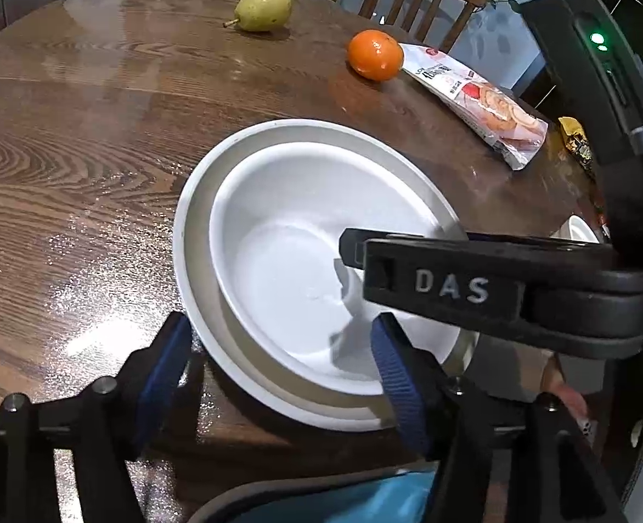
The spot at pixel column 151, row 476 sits 109 mm from the camera.
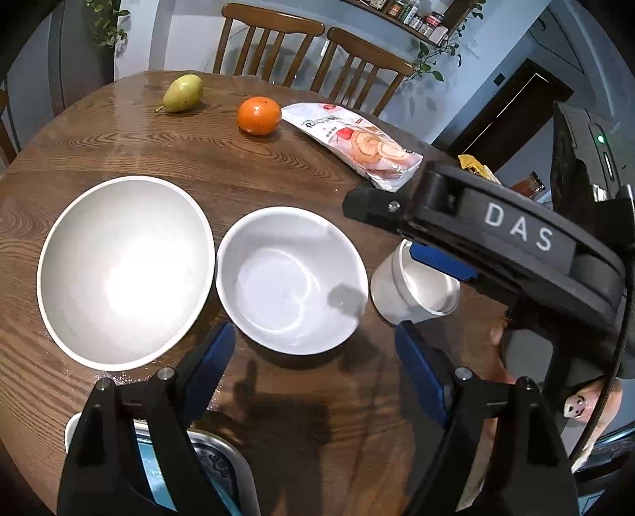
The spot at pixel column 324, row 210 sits 276 mm from the camera.
